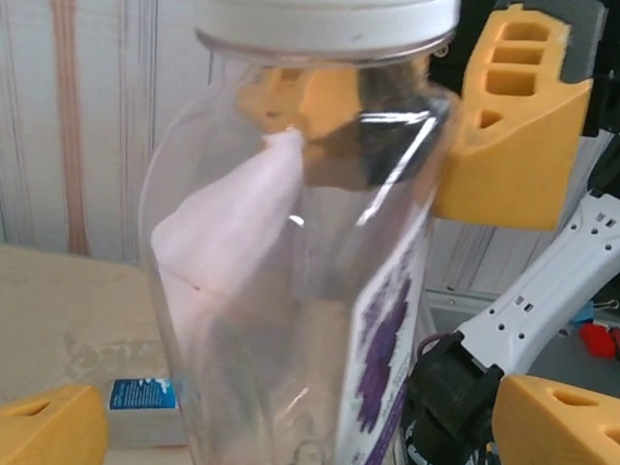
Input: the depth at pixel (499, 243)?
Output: About 77.1 cm.
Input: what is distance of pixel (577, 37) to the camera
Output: About 11.5 cm.
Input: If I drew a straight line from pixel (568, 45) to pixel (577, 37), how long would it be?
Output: About 0.5 cm.
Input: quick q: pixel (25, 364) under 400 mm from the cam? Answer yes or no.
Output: No.
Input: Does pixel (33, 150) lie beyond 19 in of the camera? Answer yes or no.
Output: Yes.
